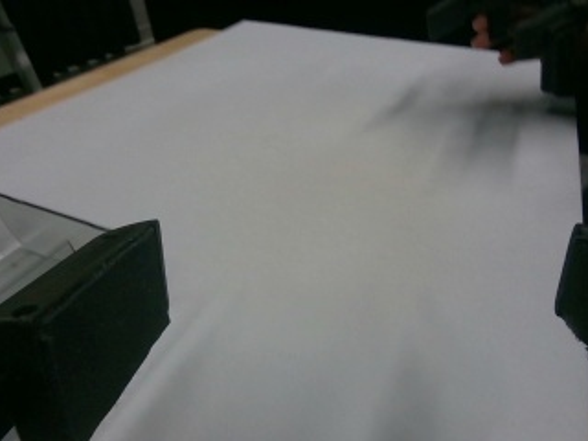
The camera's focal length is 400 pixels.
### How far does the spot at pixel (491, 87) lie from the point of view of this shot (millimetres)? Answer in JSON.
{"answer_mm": 441}

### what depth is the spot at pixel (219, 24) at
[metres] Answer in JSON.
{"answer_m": 1.13}

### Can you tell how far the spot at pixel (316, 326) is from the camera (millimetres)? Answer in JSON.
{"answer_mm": 210}

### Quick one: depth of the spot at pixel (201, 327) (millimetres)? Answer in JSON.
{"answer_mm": 213}

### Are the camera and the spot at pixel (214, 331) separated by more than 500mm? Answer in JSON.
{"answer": false}

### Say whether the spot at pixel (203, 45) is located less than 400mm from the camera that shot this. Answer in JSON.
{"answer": false}

